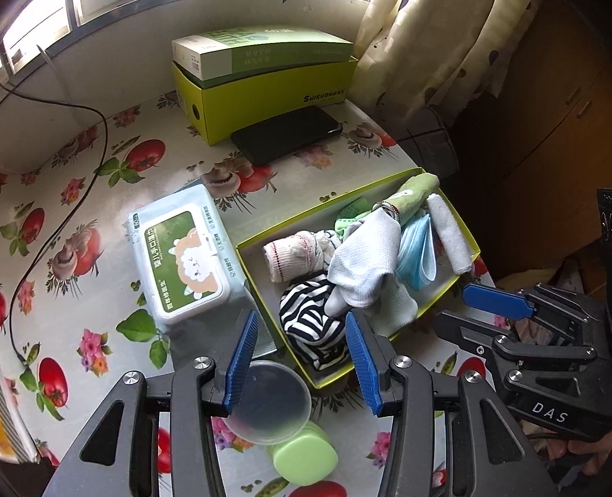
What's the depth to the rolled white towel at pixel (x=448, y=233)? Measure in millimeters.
Close to 256 millimeters.
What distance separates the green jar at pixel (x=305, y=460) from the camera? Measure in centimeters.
That's 13.8 centimeters.
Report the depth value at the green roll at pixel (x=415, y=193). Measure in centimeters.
Estimated at 26.0 centimeters.
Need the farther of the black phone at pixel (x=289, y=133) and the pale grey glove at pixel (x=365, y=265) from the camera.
The farther one is the black phone.
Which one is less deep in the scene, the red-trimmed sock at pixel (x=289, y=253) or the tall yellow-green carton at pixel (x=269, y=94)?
Closer: the red-trimmed sock
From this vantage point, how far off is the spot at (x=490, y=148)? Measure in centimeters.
66.9 centimeters or so.
